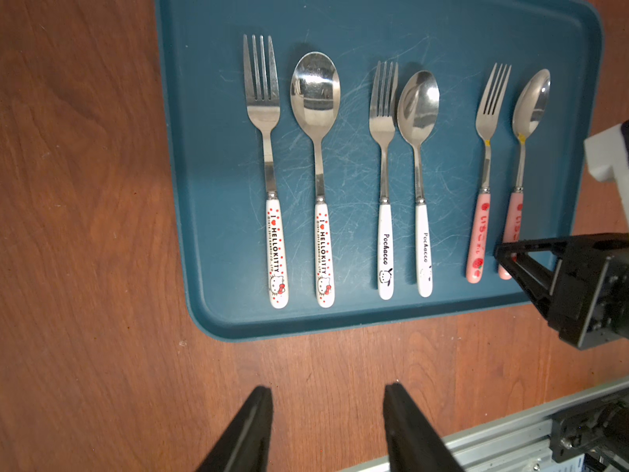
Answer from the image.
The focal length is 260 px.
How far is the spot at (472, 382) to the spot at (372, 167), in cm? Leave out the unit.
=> 26.3
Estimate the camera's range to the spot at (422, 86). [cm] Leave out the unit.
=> 19.9
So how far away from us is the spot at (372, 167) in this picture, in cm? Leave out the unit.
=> 21.9
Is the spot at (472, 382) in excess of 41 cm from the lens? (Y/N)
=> N
